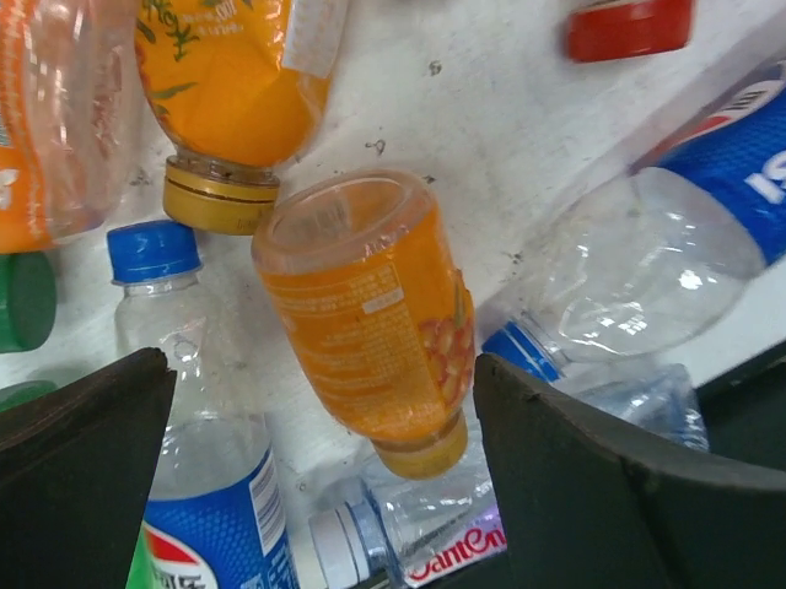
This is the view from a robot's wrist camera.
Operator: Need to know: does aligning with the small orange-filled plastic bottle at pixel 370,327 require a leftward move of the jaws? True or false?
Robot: false
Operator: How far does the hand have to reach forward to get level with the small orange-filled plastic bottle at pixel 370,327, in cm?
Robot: 1.4 centimeters
